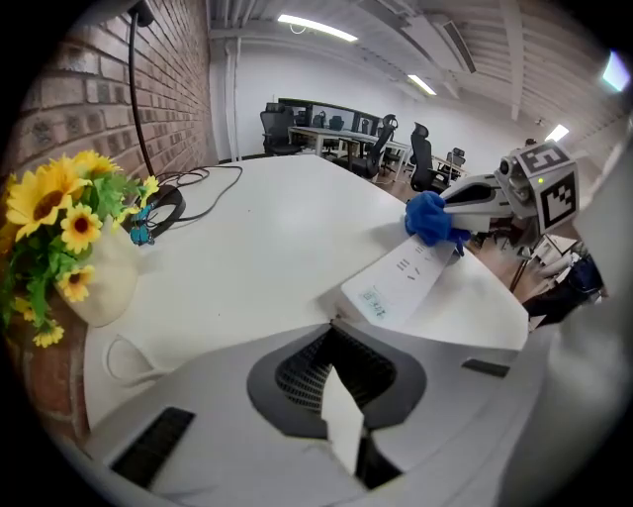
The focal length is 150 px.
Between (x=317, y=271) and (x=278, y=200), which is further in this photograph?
(x=278, y=200)

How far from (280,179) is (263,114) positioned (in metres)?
2.54

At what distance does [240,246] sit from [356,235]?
155 millimetres

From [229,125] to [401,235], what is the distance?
3537 mm

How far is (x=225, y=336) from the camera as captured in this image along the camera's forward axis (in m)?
0.10

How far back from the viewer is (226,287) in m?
0.13

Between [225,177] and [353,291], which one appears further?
[225,177]

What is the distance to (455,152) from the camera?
255.7 centimetres

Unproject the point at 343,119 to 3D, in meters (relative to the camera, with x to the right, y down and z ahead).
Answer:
(0.368, -3.326, 3.150)

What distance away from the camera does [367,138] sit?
218.3 centimetres

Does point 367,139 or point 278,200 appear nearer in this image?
point 278,200

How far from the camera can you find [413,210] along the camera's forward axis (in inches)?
7.18

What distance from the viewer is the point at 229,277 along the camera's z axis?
136 mm

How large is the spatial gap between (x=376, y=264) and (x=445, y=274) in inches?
5.13

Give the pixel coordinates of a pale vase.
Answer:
(100,281)

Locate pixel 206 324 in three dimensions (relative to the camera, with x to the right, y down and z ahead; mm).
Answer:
(-107, 66, 100)

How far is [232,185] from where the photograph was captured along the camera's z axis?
284 mm

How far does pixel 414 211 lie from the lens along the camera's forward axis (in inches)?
7.09
